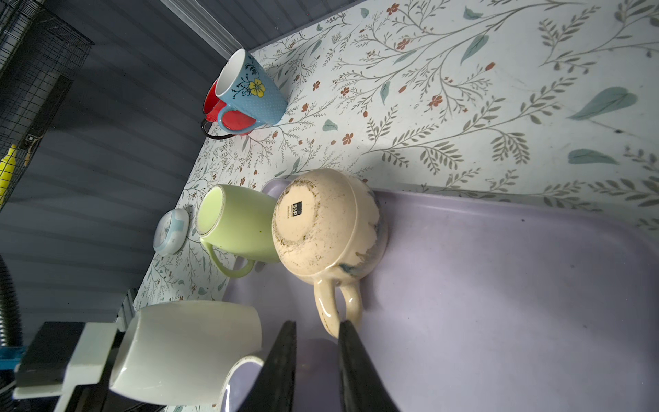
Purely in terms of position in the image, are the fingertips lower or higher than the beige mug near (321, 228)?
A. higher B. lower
B

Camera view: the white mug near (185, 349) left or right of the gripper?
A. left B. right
A

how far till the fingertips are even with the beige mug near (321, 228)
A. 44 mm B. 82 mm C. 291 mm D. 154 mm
B

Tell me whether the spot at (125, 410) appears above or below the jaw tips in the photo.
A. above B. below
B

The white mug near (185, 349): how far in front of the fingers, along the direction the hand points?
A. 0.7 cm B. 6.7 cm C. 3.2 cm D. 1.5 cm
B

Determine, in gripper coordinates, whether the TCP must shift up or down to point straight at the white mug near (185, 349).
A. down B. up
A

